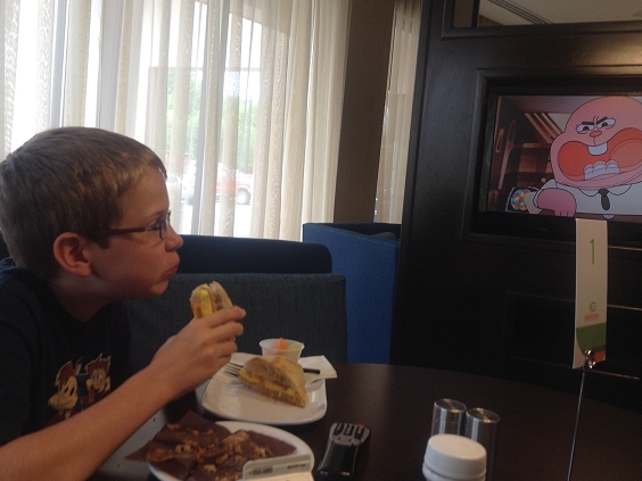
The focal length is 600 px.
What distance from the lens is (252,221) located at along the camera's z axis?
12.0 ft

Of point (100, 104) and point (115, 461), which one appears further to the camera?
point (100, 104)

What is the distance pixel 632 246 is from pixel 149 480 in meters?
2.02

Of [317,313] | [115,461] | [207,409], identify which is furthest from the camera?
[317,313]

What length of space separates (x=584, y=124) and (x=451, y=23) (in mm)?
674

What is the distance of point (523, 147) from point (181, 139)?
1700 millimetres

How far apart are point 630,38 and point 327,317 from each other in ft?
5.00

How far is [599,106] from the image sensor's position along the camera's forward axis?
2253mm

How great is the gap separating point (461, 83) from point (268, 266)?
3.86 ft

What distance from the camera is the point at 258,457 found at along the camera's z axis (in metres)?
0.75

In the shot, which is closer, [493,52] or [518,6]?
[493,52]

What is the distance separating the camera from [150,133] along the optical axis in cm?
300

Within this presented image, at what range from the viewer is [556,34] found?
2291 millimetres

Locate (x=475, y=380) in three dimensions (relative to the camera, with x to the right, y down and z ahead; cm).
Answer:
(32, 29, 128)

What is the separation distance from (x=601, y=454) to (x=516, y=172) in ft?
5.33

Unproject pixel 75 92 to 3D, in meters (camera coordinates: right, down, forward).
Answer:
(-1.05, -0.63, 2.57)

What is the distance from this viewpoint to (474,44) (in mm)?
2437

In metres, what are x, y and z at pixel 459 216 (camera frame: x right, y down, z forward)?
(0.57, -0.10, 2.48)

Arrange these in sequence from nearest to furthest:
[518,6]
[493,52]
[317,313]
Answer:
[317,313]
[493,52]
[518,6]

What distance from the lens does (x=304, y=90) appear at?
12.9 feet

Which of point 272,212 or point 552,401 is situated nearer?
point 552,401

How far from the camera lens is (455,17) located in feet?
8.18

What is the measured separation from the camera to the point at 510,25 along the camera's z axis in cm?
237
